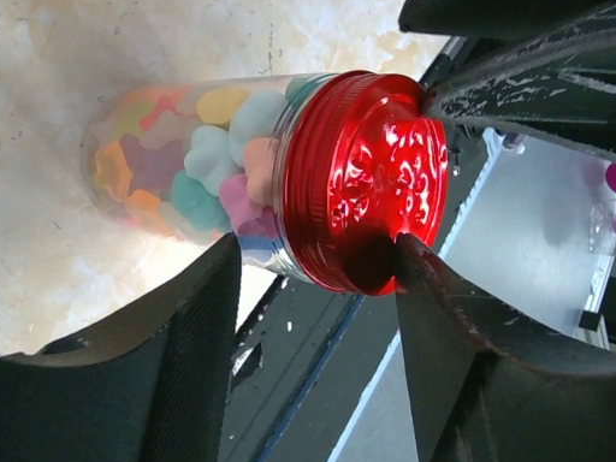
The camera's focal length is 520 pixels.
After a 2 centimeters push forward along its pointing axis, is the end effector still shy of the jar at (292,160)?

No

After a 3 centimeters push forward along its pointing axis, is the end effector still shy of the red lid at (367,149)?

No

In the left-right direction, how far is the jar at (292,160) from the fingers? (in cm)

Left by 0.6 centimeters

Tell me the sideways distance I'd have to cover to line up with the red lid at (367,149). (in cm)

Right by 1.3 centimeters

